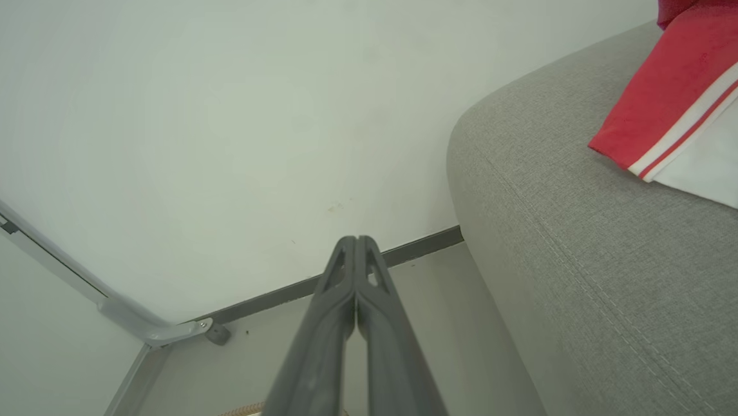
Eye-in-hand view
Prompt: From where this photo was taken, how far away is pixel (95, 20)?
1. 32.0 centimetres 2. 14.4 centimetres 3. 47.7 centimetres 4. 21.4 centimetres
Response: 3

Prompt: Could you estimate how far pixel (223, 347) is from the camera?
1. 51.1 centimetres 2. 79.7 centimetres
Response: 2

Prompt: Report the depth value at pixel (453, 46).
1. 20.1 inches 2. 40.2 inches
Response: 1

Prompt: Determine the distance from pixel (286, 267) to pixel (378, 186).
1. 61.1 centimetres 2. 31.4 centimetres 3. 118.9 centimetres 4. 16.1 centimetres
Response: 2

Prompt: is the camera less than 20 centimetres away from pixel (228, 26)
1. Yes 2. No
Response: 2

